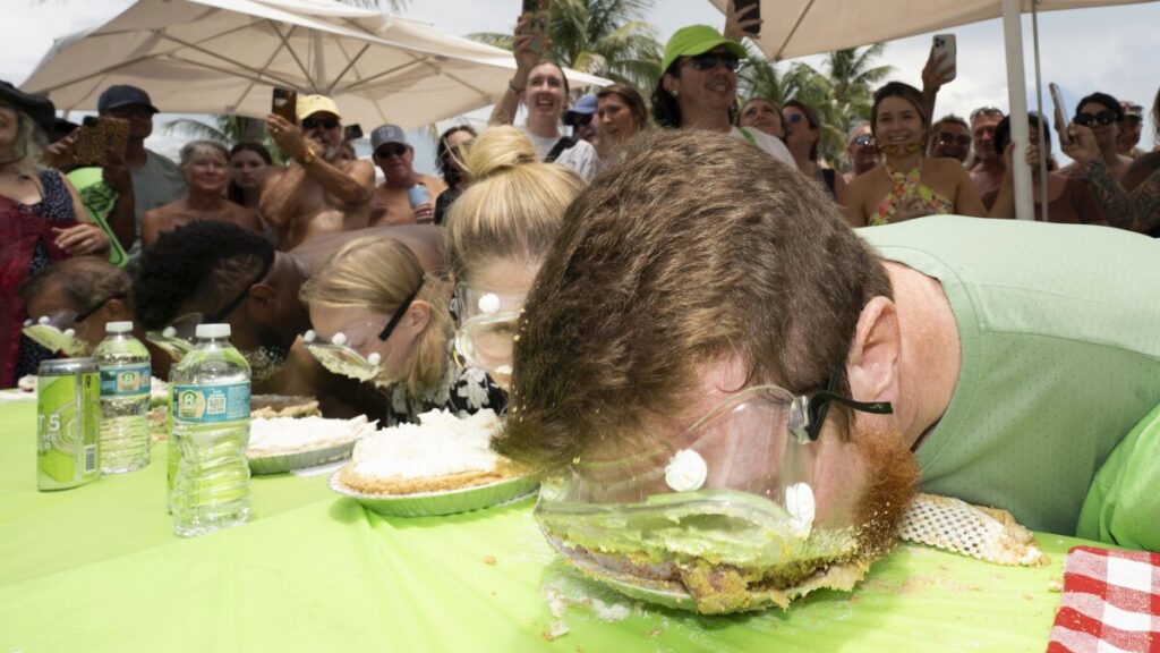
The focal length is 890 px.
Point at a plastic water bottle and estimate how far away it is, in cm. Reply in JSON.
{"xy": [211, 435], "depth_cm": 87.5}
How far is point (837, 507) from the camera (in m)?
0.576
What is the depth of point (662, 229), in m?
0.532
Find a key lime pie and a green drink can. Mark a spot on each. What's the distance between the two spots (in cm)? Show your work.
Key lime pie: at (427, 456), depth ≈ 89.1 cm
Green drink can: at (67, 423), depth ≈ 99.5 cm
Gap across the image ≈ 42.1 cm
Depth gap = 99.5 − 89.1 = 10.4 cm
Straight-line distance = √(gap across the image² + depth gap²) = √(42.1² + 10.4²) = 43.4 cm
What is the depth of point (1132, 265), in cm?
68.7
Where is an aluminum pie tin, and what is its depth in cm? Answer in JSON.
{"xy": [441, 498], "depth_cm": 81.6}
